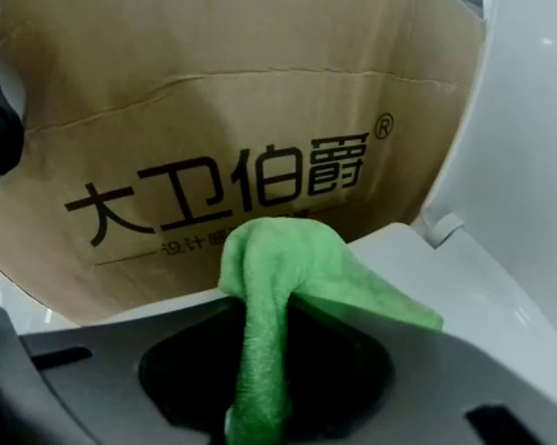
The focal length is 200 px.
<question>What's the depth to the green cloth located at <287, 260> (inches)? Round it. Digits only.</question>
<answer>4</answer>
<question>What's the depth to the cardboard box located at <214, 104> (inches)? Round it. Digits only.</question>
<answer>5</answer>
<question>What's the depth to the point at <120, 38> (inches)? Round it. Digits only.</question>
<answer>3</answer>
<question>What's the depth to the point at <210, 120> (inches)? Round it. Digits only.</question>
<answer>6</answer>
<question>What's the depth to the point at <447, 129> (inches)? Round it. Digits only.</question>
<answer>10</answer>
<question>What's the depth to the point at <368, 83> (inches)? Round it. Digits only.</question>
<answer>6</answer>
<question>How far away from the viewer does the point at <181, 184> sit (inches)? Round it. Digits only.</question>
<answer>7</answer>
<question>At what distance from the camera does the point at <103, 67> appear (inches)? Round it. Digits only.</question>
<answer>3</answer>
